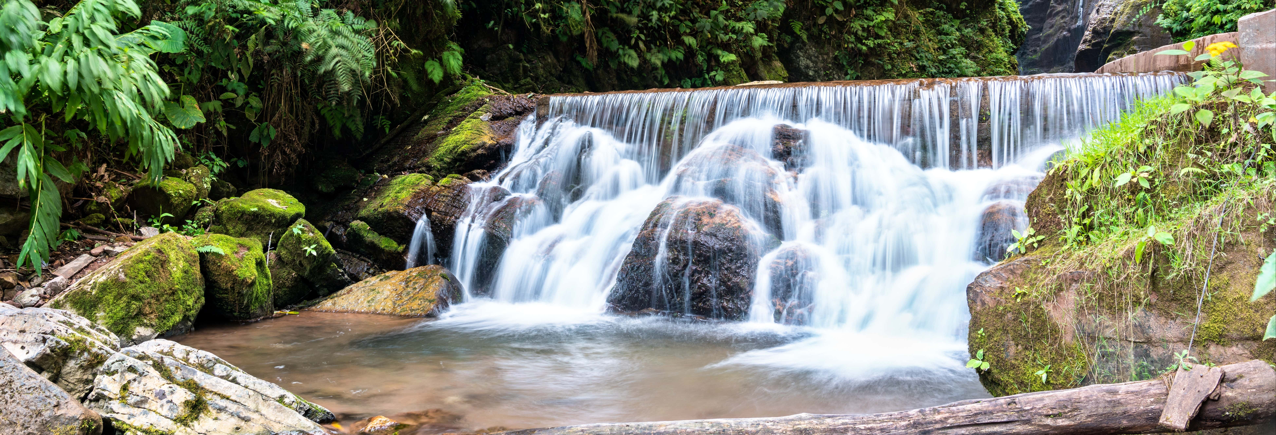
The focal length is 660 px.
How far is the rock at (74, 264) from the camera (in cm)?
484.8
